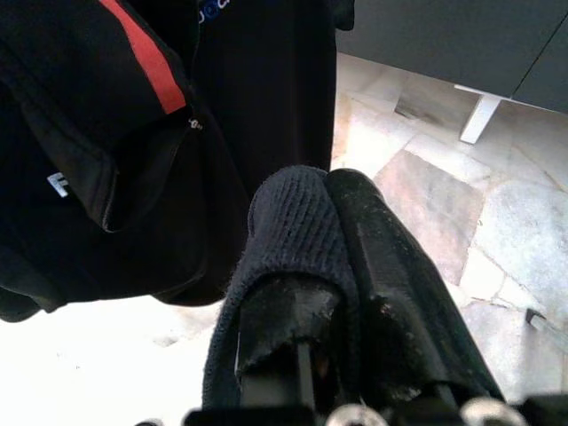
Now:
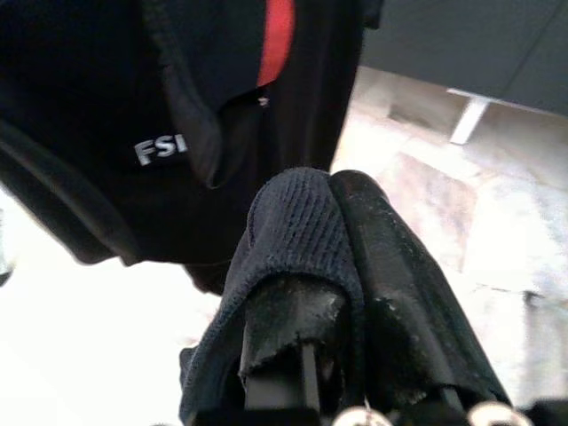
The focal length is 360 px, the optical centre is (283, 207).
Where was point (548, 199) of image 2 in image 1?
[564, 207]
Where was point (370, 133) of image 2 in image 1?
[373, 129]
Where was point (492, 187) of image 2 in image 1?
[501, 192]
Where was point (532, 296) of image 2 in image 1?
[535, 316]
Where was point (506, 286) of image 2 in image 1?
[506, 302]
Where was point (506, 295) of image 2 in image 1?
[505, 312]
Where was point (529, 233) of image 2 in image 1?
[538, 245]
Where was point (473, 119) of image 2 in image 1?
[486, 116]
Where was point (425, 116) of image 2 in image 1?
[434, 112]
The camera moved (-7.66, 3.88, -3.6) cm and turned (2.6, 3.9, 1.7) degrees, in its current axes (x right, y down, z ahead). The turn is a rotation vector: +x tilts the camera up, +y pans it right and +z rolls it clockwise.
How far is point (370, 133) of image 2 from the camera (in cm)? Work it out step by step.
Match in image 1: (373, 129)
Lens distortion: small
With the camera's turn undone = (373, 129) rotated by (-2.6, -3.9, -1.7) degrees = (345, 145)
Parallax in x = 345 − 370 = -25 px
Pixels from centre = 345 − 283 = 62 px
Depth = (focal length × move right − pixels from centre × move ahead) ÷ parallax = (360 × (-7.66) − 62 × (-3.6)) ÷ (-25) = (-2757.6 − (-223.2)) ÷ (-25) = -2534.4 ÷ (-25) = 101.4 cm
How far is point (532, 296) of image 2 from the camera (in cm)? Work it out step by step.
Match in image 1: (535, 316)
Lens distortion: small
With the camera's turn undone = (535, 316) rotated by (-2.6, -3.9, -1.7) degrees = (506, 322)
Parallax in x = 506 − 532 = -26 px
Pixels from centre = 506 − 283 = 223 px
Depth = (focal length × move right − pixels from centre × move ahead) ÷ parallax = (360 × (-7.66) − 223 × (-3.6)) ÷ (-26) = (-2757.6 − (-802.8)) ÷ (-26) = -1954.8 ÷ (-26) = 75.2 cm
